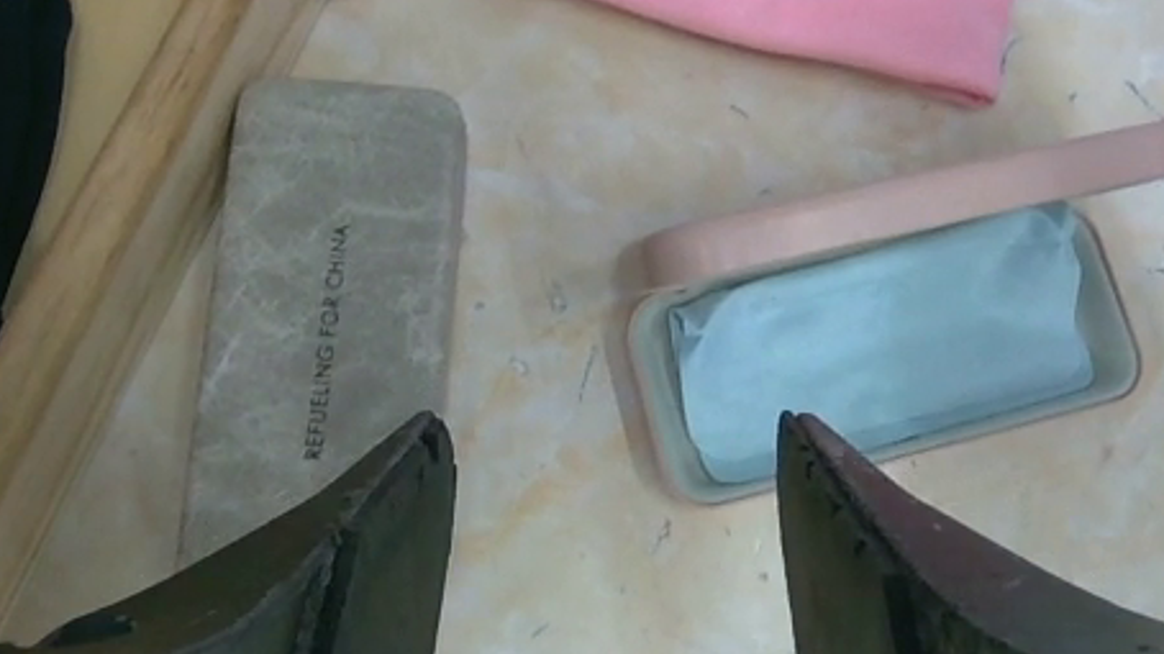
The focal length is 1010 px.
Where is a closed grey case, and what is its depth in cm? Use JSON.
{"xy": [326, 311], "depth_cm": 28.1}
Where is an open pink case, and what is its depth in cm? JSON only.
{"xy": [931, 203], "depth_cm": 25.2}
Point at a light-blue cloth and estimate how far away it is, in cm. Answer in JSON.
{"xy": [903, 334], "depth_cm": 32.3}
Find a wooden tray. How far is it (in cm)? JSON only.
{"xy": [162, 80], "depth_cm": 27.1}
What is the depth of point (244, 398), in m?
0.273
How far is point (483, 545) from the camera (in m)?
0.304
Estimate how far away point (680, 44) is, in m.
0.347
